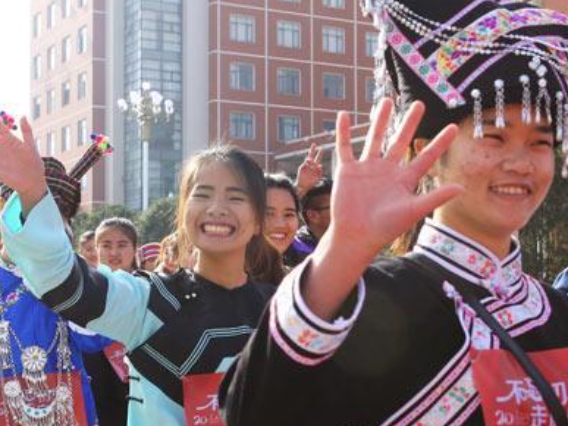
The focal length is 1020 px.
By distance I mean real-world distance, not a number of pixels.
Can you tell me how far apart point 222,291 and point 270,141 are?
48686 millimetres

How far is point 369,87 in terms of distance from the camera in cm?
5380

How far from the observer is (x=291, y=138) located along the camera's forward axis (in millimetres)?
52213

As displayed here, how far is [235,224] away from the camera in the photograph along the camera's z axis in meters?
3.13

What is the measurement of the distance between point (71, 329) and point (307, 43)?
50.3 meters

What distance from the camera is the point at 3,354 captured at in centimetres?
341

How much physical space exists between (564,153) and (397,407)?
0.65 m

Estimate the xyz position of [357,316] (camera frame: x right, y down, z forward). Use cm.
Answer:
(11, 15, 148)

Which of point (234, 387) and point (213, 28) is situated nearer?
point (234, 387)

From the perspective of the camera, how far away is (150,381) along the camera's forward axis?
2997 mm

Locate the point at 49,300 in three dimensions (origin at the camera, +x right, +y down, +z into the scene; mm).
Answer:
(-622, 232, 2708)

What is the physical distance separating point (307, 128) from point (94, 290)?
50.1m

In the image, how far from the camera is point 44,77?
5957cm

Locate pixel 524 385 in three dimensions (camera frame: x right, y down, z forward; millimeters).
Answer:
(393, 281, 1636)

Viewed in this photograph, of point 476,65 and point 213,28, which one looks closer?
point 476,65

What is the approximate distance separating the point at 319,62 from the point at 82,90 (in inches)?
490

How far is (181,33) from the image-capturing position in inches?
2029

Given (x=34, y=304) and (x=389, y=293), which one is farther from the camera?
(x=34, y=304)

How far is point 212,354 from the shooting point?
9.71 feet

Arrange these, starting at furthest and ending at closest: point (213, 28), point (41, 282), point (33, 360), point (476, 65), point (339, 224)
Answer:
point (213, 28) > point (33, 360) > point (41, 282) > point (476, 65) > point (339, 224)

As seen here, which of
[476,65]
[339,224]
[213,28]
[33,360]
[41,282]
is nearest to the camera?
[339,224]

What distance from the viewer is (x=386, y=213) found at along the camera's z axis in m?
1.42

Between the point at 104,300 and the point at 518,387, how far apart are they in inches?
57.9
